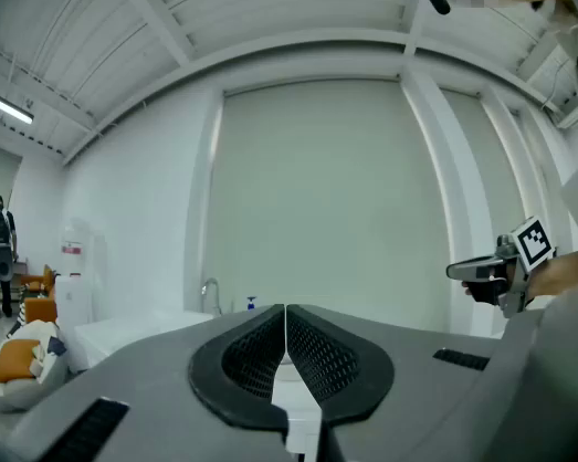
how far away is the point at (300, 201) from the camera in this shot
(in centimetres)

Around 95.6 centimetres.

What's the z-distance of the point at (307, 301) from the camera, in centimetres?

I'd say 86.8 centimetres.

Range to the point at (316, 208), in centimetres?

Approximately 93.8 centimetres.

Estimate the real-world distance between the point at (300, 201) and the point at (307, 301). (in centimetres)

That's roughly 55.8 centimetres.

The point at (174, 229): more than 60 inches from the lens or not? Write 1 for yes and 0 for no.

0

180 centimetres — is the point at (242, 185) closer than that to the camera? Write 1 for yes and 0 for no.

1

